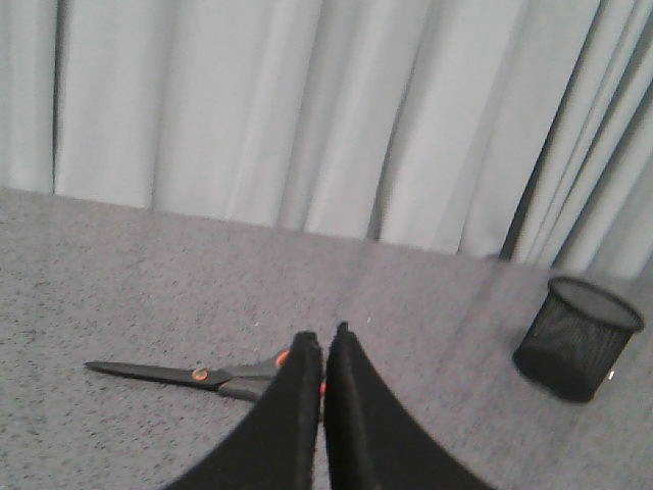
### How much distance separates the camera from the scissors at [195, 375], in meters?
Somewhere near 0.377m.

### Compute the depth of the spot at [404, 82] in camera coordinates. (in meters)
Looks like 0.622m.

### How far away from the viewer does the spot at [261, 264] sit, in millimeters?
I'd say 565mm.

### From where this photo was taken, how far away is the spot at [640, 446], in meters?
Close to 0.464m.

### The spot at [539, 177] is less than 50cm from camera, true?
nope

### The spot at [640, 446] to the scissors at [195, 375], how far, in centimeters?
Estimated: 40.6cm.

